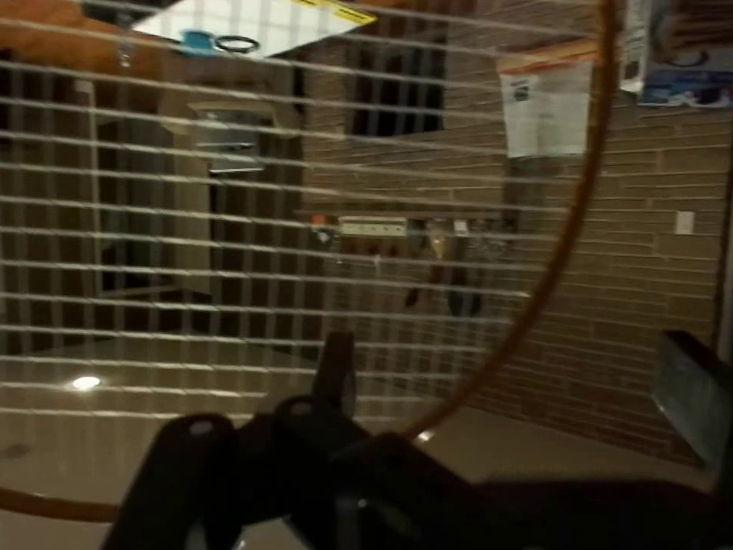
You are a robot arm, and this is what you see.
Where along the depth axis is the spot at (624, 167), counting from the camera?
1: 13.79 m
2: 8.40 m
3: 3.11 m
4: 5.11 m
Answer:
3
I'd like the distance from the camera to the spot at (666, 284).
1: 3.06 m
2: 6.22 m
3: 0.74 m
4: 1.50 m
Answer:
1
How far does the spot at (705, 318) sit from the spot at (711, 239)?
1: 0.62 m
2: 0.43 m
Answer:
2
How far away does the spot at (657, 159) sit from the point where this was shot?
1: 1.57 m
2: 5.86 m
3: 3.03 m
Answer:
3
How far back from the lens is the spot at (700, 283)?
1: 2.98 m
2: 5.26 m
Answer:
1
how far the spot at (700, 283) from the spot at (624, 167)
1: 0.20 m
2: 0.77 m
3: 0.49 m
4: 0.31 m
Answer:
2
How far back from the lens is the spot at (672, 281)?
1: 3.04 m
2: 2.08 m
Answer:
1
